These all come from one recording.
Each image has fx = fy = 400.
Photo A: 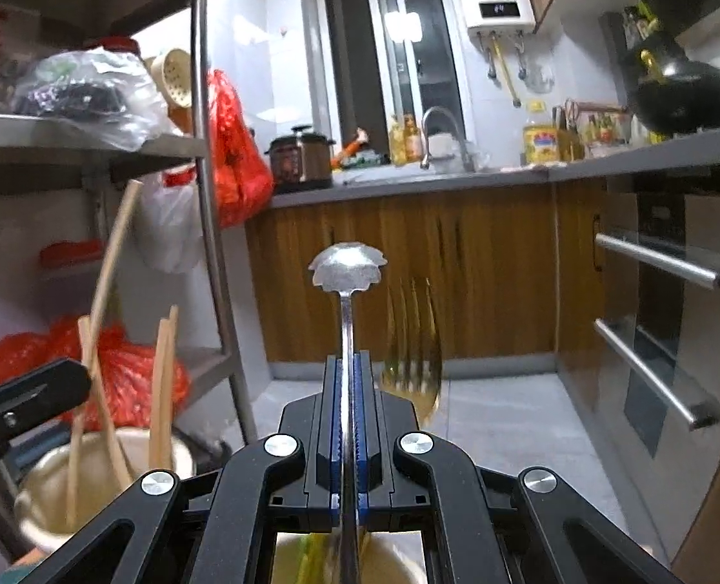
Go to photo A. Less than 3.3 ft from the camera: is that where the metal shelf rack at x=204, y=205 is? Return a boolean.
true
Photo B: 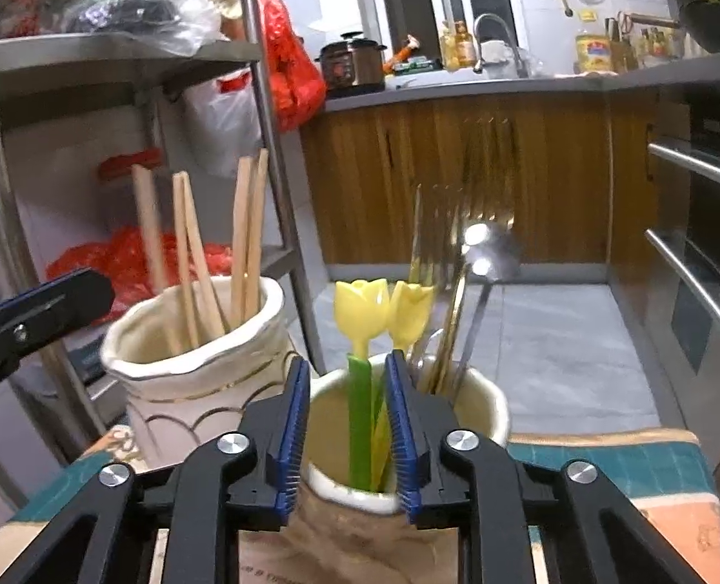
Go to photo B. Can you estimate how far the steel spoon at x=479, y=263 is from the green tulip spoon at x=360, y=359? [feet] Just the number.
0.2
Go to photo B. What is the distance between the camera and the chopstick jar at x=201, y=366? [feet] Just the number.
0.4
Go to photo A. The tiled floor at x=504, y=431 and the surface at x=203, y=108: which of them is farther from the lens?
tiled floor at x=504, y=431
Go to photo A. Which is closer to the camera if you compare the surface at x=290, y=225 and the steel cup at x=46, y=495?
steel cup at x=46, y=495
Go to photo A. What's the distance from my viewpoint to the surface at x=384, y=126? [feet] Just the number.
6.6
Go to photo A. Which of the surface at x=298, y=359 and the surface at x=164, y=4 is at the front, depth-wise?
surface at x=164, y=4
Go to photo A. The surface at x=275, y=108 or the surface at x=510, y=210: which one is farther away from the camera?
surface at x=275, y=108
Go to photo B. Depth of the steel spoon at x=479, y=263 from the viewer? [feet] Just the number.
0.5
